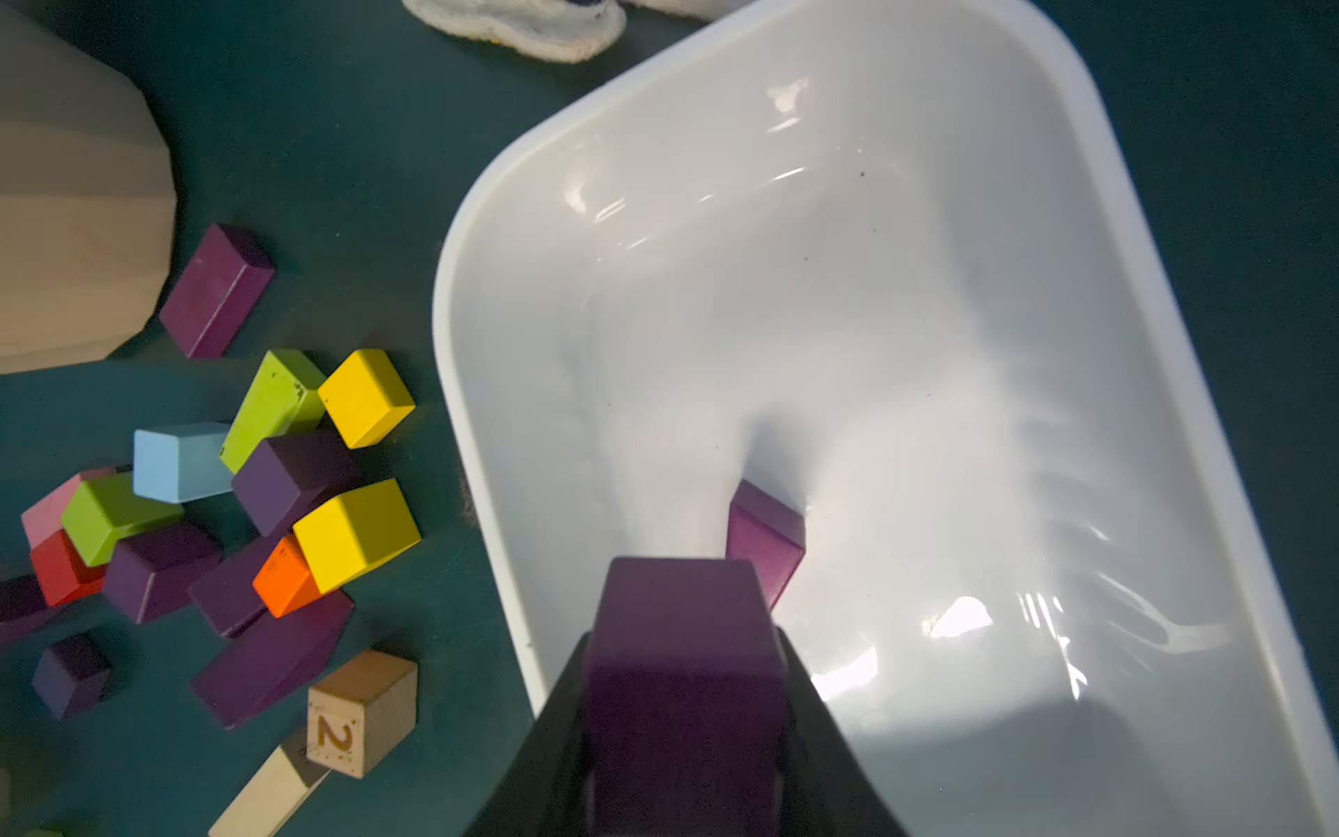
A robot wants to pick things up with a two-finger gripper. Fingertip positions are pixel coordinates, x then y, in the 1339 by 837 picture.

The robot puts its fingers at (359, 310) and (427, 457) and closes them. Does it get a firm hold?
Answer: Yes

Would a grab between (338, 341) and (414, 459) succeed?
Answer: Yes

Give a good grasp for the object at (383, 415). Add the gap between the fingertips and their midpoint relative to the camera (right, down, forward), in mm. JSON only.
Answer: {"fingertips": [[346, 347], [408, 448]], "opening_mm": 55, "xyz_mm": [-134, 1, 215]}

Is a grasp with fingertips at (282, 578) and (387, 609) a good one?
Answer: No

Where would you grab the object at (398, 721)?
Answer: [[331, 654], [432, 743]]

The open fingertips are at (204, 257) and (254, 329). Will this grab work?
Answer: Yes

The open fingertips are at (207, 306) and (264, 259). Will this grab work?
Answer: No

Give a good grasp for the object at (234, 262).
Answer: [[218, 209], [289, 301]]

